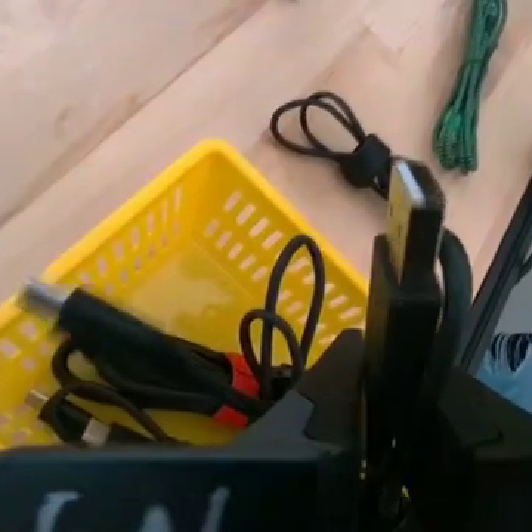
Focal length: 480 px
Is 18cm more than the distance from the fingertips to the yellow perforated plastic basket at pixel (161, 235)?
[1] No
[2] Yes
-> [2]
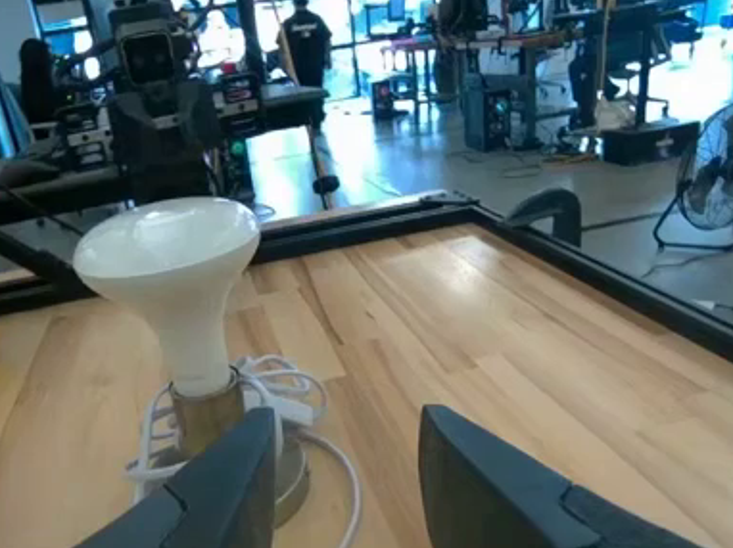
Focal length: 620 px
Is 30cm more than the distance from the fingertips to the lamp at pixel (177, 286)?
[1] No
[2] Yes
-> [2]
